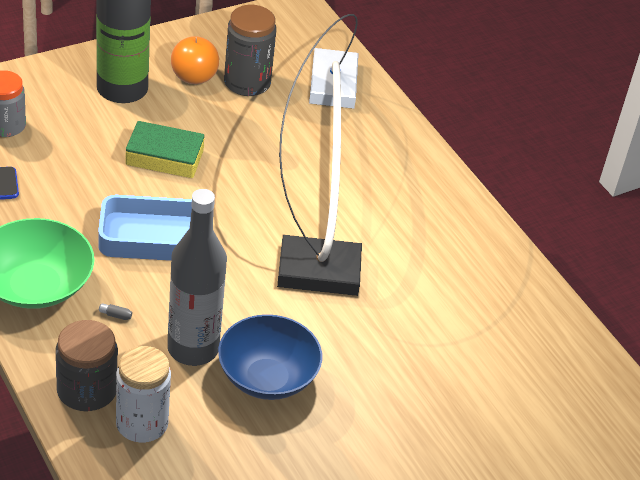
Depth estimate for the tray located at (142, 226), please. [cm] Format: JSON
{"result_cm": 238}
The jar located at (143, 394) — depth, in cm? Format: JSON
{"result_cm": 201}
Find out if the bowl located at (270, 356) is farther than 300 cm from the camera
Format: JSON
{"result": false}
What's the length of the vector from the bowl located at (270, 356) to the tray located at (142, 226), in cm? Format: JSON
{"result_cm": 32}
What's the distance between the jar located at (143, 394) and the plug located at (115, 311), in cm? Format: JSON
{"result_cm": 25}
Checking: how far is point (161, 365) from my camera right now, in cm? Format: JSON
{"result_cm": 202}
